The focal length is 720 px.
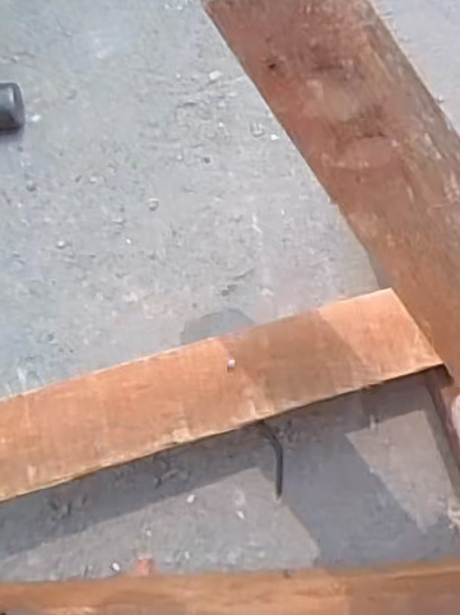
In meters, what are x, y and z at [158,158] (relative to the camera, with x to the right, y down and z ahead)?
(-0.057, -0.119, 0.562)

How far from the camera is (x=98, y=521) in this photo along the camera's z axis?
549 mm

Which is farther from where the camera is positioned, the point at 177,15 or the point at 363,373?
the point at 177,15

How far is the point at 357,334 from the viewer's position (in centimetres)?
47.2

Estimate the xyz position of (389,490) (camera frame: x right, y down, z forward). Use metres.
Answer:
(0.117, 0.131, 0.550)

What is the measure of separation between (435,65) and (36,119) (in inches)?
13.01

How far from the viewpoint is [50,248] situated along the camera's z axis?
557 millimetres

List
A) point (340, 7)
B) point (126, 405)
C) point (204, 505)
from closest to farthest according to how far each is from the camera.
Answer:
1. point (340, 7)
2. point (126, 405)
3. point (204, 505)

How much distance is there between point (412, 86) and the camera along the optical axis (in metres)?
0.260

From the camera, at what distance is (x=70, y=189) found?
0.559 metres

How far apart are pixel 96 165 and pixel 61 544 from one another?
279 millimetres

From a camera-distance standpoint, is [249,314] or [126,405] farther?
[249,314]

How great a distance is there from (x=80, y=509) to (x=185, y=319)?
15.4 centimetres

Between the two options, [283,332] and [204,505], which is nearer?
[283,332]

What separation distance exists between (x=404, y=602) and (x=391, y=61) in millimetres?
333

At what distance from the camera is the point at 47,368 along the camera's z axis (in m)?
0.553

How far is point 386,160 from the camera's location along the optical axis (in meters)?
0.269

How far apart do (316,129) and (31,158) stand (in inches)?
13.70

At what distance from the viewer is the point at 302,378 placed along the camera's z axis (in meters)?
0.462

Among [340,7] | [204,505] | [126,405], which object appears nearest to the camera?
[340,7]

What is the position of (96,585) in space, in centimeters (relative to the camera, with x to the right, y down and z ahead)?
(-8.6, 17.6, 50.0)

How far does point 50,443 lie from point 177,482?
0.445 ft

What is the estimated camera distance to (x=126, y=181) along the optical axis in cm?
56.0
